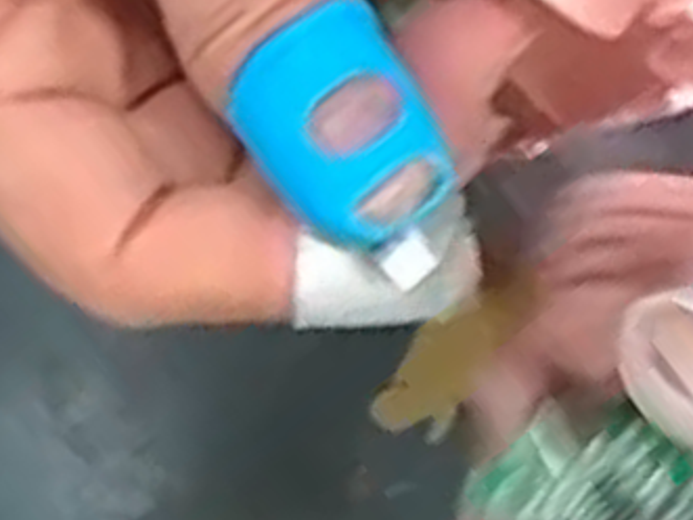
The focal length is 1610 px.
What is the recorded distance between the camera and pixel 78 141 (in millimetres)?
188

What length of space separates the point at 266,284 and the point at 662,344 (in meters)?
0.046

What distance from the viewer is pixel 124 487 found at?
1.629 feet

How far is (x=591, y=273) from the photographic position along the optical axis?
260mm

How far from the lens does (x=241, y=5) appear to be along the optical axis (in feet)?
0.590

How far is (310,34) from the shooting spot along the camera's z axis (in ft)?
0.601

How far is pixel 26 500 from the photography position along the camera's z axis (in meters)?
0.492

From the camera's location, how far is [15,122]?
0.606ft

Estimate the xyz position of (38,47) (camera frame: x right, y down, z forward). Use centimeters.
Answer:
(-3.6, -2.5, 18.5)

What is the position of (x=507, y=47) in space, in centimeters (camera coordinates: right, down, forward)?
(1.9, -2.5, 19.3)

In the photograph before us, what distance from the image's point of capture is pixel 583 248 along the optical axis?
0.264 metres

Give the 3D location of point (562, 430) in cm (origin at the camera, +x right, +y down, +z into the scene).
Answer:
(2.6, 2.1, 19.5)

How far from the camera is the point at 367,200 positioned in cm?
18.3
